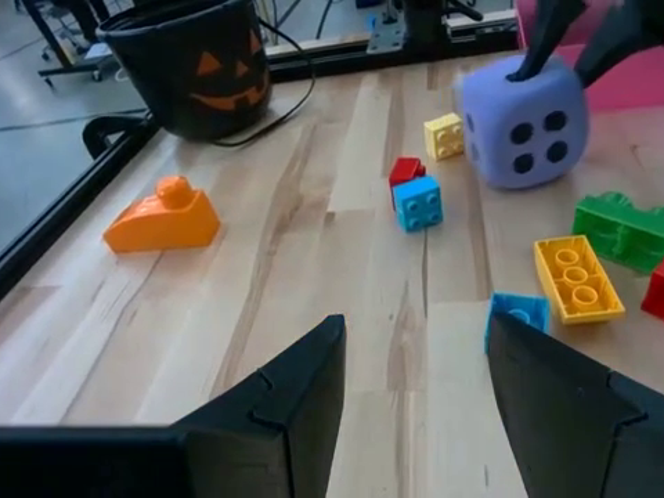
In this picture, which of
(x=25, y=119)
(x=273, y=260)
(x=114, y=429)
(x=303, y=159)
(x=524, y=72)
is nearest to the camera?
(x=114, y=429)

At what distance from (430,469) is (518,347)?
0.153m

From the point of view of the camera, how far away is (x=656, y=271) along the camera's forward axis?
224mm

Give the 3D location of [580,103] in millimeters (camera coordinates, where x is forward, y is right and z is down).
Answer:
(299, 175, -103)

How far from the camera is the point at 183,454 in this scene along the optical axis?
36mm

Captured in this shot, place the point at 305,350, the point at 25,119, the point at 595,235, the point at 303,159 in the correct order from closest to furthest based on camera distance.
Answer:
the point at 305,350, the point at 595,235, the point at 303,159, the point at 25,119

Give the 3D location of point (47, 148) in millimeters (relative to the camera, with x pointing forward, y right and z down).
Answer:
(2941, -1739, -617)

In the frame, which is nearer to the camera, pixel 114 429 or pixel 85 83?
pixel 114 429

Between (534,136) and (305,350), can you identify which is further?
(534,136)

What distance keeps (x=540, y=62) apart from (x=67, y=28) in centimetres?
471.3

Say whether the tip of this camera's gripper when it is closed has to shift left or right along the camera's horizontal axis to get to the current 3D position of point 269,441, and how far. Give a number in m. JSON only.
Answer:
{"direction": "left", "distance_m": 0.029}

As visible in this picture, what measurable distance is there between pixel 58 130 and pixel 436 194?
3446mm

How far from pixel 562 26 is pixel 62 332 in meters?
0.416

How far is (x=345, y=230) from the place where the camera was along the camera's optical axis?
1.197ft

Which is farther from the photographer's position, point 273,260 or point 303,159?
point 303,159

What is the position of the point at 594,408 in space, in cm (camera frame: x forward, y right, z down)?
(5.9, 3.7, 2.3)

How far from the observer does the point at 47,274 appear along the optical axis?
1.358 ft

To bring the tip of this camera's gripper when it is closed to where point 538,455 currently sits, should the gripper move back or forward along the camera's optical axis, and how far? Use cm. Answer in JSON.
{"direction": "back", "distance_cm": 3.2}

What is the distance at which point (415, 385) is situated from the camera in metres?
0.245

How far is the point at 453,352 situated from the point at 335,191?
203 millimetres

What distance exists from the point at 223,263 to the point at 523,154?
0.246 m

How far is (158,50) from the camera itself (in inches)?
18.29

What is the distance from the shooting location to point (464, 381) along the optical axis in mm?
239

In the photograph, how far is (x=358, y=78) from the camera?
60.4 centimetres

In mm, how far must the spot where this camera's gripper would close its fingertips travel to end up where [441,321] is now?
173

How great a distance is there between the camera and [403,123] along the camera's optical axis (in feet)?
1.574

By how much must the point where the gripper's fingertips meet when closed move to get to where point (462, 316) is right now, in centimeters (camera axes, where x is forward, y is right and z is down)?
(16.4, 6.0, 2.2)
